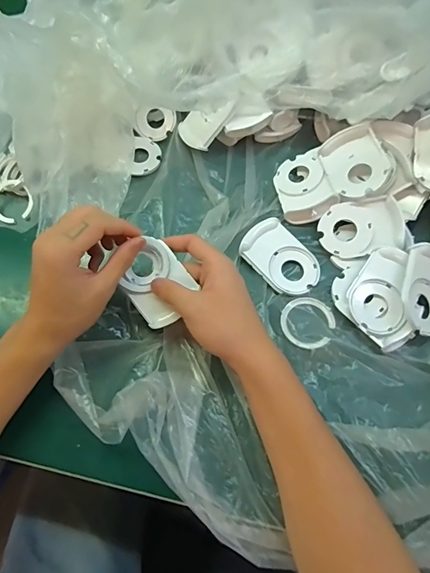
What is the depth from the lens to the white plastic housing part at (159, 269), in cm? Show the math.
Edges: (144, 236), (157, 329)
Real span across the view ≈ 8.6 cm
Span in pixels = √((157 - 144)² + (329 - 236)²) = 94 px
Focal length ≈ 390 px
Depth = focal length × real span / span in pixels = 390 × 8.6 / 94 = 35.7 cm
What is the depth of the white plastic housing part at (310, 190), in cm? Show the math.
Edges: (290, 159), (314, 221)
Real span across the view ≈ 7.4 cm
Span in pixels = √((314 - 290)² + (221 - 159)²) = 66 px
Depth = focal length × real span / span in pixels = 390 × 7.4 / 66 = 43.7 cm
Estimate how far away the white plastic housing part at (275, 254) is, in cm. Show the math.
Edges: (250, 229), (310, 289)
Real span across the view ≈ 8.8 cm
Span in pixels = √((310 - 250)² + (289 - 229)²) = 85 px
Depth = focal length × real span / span in pixels = 390 × 8.8 / 85 = 40.4 cm
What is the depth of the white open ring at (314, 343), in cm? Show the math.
Edges: (279, 323), (335, 323)
Real span across the view ≈ 5.4 cm
Span in pixels = 335 - 279 = 56 px
Depth = focal length × real span / span in pixels = 390 × 5.4 / 56 = 37.6 cm
